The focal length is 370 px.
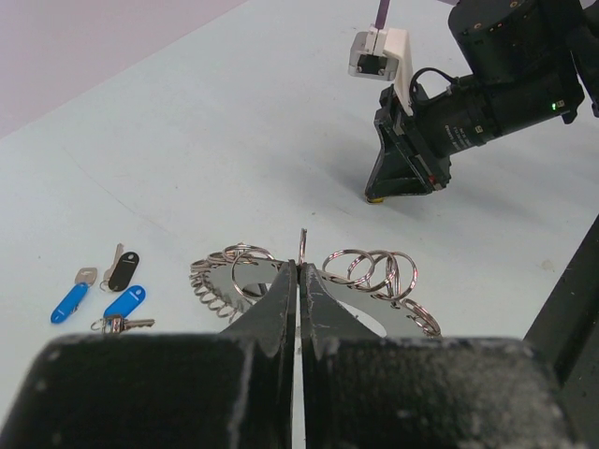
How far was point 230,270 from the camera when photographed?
0.189 meters

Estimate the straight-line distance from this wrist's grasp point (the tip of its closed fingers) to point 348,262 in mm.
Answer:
257

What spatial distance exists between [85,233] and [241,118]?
26.1cm

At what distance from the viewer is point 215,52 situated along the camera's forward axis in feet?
2.069

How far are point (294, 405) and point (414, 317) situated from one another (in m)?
0.119

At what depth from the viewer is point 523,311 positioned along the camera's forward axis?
1.180ft

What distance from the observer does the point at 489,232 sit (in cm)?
41.0

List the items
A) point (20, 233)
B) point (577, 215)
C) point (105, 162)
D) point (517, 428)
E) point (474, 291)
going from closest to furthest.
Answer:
point (517, 428), point (474, 291), point (577, 215), point (20, 233), point (105, 162)

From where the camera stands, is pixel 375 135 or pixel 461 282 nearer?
pixel 461 282

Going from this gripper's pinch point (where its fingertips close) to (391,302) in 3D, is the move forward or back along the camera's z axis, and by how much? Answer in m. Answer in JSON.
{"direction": "forward", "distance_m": 0.034}

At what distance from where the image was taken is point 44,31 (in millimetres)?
507

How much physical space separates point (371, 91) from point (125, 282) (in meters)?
0.429

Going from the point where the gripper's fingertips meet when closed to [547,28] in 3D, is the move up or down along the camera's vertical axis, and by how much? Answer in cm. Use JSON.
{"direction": "up", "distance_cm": 15.1}

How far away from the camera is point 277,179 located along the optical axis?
1.546ft

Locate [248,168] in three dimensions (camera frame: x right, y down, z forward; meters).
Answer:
(-0.072, -0.077, 0.483)

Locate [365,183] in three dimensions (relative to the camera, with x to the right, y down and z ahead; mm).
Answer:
(79, -55, 459)

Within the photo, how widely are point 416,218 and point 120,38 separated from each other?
0.543 metres

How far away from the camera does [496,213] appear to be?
423 millimetres

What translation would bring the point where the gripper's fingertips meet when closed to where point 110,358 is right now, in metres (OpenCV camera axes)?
(-0.016, -0.006, -0.116)

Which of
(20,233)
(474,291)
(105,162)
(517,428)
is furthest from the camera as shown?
(105,162)

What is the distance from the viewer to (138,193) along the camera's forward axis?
47.0 cm

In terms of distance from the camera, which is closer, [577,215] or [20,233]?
[577,215]

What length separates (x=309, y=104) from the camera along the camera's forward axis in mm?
546

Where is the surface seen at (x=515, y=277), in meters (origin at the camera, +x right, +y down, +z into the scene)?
(0.222, 0.052, 0.379)

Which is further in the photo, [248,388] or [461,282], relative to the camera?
[461,282]

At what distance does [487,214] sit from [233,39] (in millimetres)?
518

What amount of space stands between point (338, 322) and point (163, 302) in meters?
0.343
